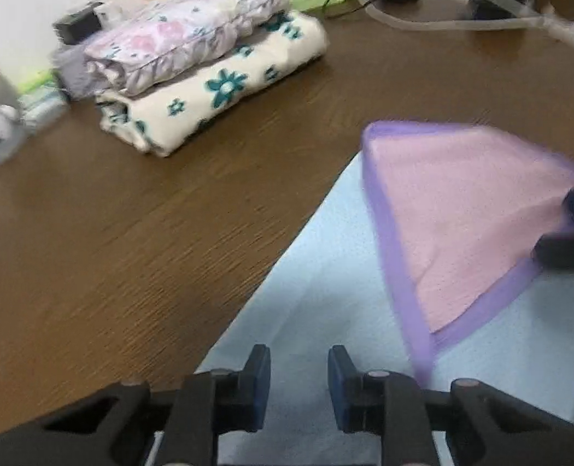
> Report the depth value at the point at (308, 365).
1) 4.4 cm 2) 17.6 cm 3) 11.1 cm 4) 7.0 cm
2)
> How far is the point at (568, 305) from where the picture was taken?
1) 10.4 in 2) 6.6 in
2)
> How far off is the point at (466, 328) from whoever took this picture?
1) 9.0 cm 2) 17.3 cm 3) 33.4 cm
2)
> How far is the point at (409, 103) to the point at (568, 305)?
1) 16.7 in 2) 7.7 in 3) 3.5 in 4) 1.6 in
2)
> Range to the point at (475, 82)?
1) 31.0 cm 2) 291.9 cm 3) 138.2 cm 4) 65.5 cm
1)
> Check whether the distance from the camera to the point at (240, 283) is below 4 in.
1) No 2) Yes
1)
